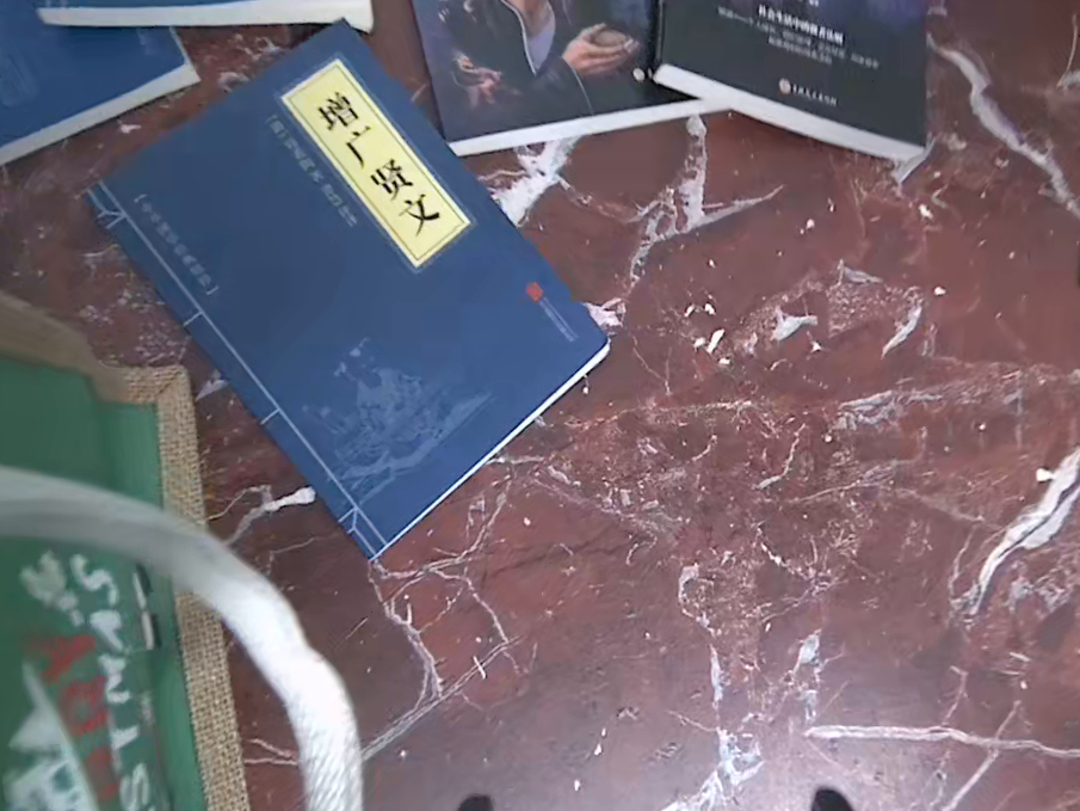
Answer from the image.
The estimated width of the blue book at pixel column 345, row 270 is 5.1 inches.
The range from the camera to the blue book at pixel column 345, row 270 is 13.5 inches.
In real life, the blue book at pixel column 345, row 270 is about 7.3 inches long.
